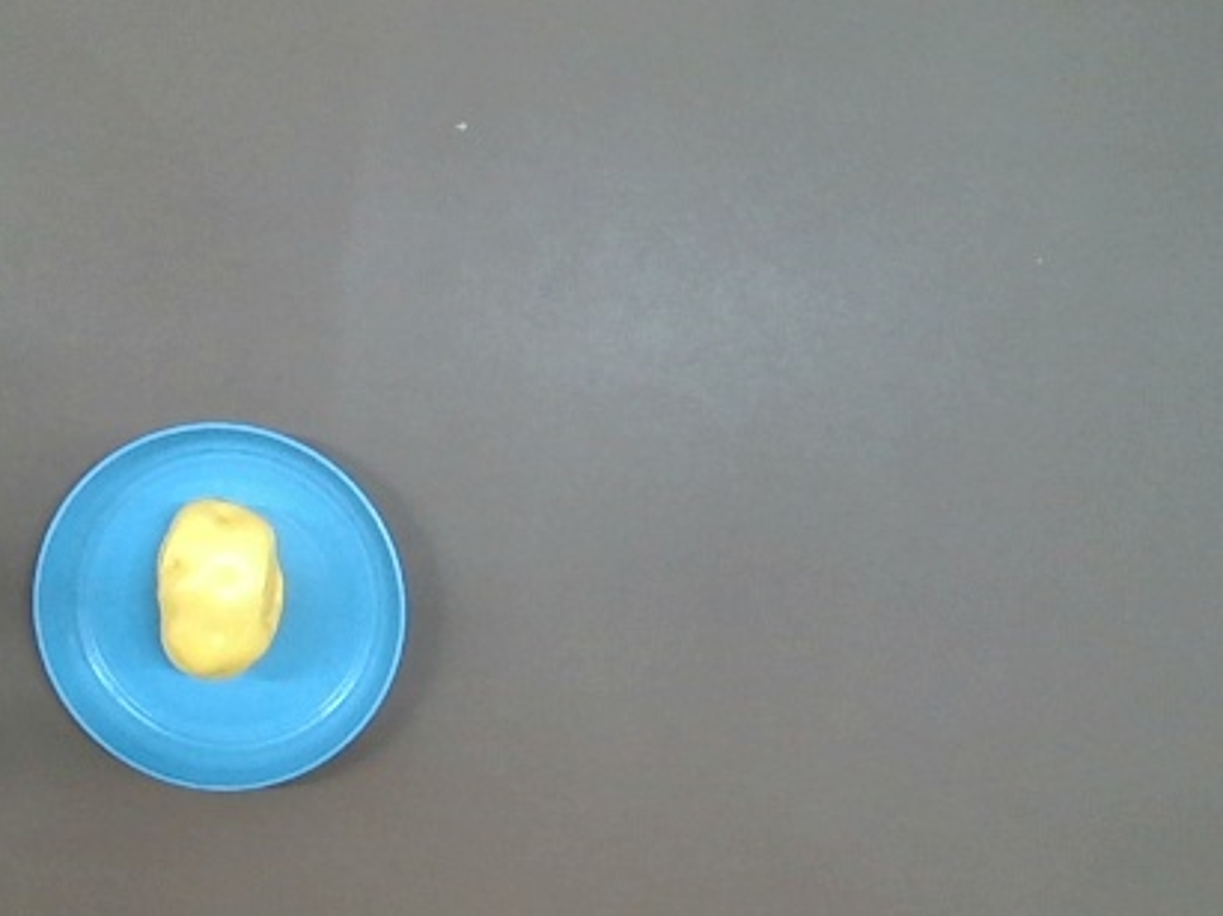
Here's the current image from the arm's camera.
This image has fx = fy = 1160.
<question>how long the yellow potato is?
Options: 17.3 cm | 9.1 cm</question>
<answer>9.1 cm</answer>
<question>Would you say the blue plate seen at [263, 727] is wider than 8.1 cm?
Options: No | Yes</question>
<answer>Yes</answer>
<question>How wide is the yellow potato where the fingers would close on it?
Options: 9.2 cm | 6.1 cm</question>
<answer>6.1 cm</answer>
